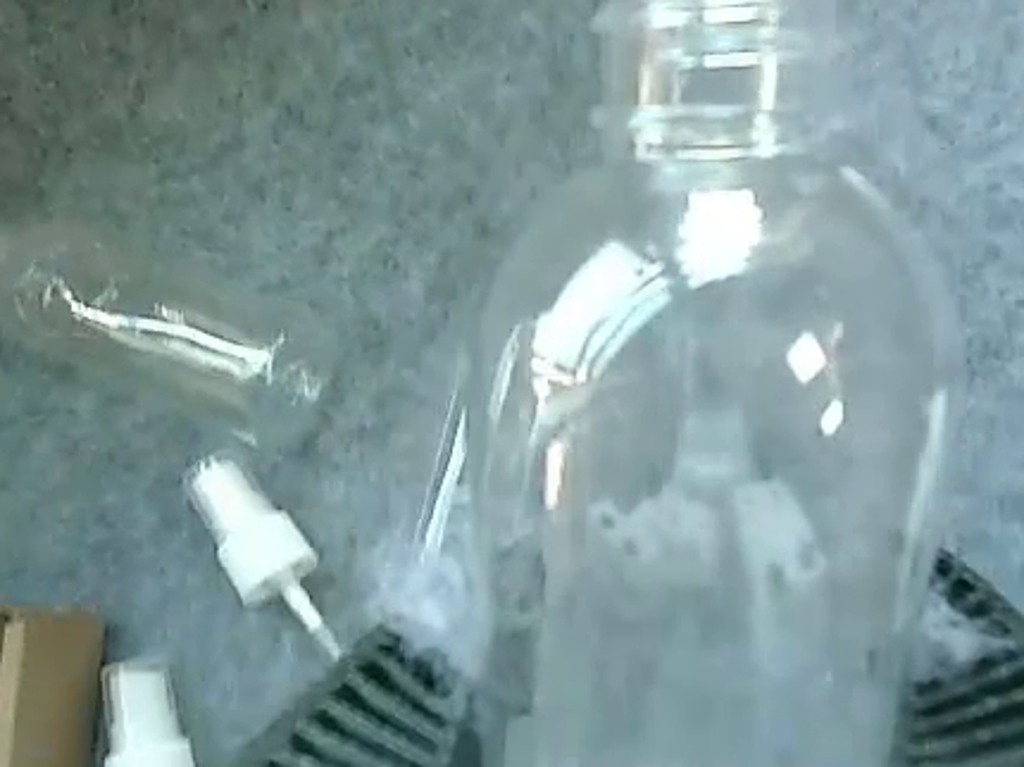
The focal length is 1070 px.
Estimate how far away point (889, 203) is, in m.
0.31
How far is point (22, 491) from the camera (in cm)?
32.9
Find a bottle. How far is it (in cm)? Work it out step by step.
Pixel: (125, 317)
Edge pixels: (112, 380), (164, 263)
Apparent size = sqrt((164 - 112)**2 + (380 - 263)**2) = 128 px
Real size ~ 4.0 cm
Depth = focal length * real size / apparent size = 1070 * 4.0 / 128 = 33.4 cm
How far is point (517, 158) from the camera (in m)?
0.33
